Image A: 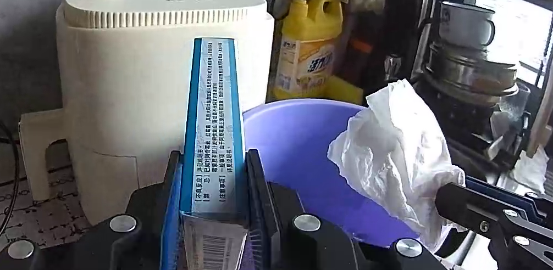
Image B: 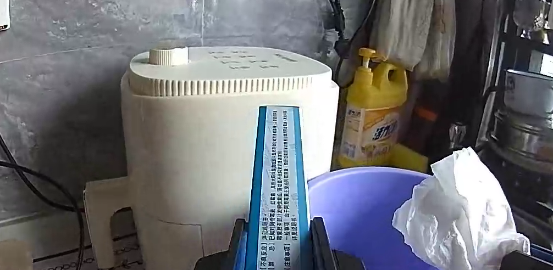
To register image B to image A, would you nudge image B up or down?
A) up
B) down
A
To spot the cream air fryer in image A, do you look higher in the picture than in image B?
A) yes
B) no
A
